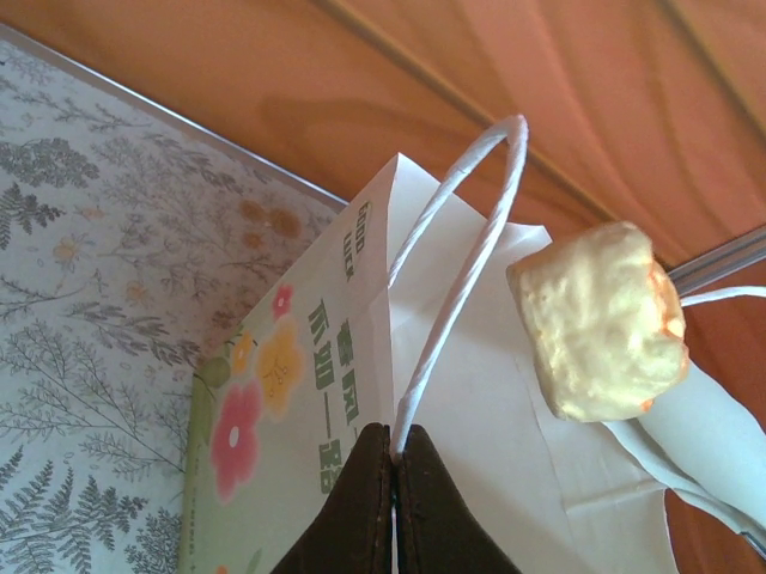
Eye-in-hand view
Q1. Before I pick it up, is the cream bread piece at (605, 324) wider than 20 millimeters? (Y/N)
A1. Y

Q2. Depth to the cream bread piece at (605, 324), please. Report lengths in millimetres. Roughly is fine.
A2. 131 millimeters

